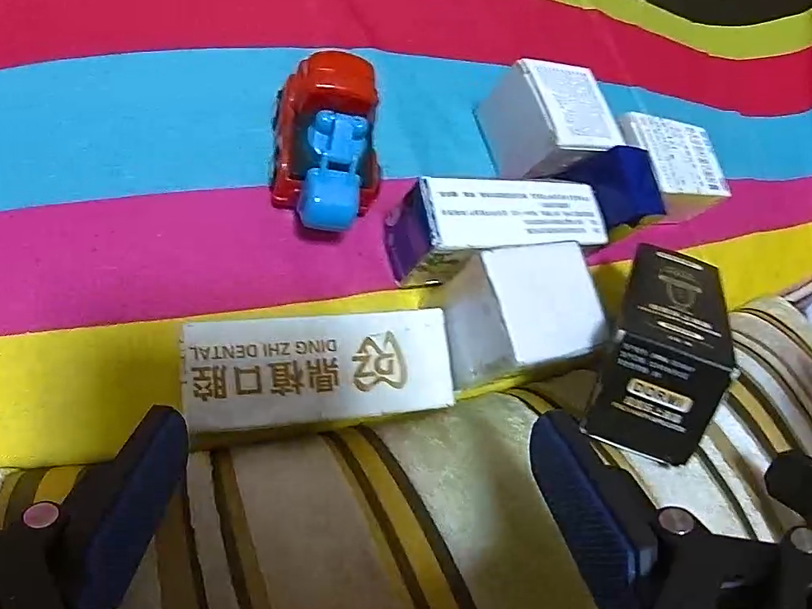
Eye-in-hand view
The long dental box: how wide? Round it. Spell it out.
three centimetres
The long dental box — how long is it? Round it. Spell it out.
eight centimetres
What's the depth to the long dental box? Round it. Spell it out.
fourteen centimetres
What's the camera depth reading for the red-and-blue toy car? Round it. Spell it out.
fifteen centimetres
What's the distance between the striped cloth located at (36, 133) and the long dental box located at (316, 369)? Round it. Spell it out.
twelve centimetres
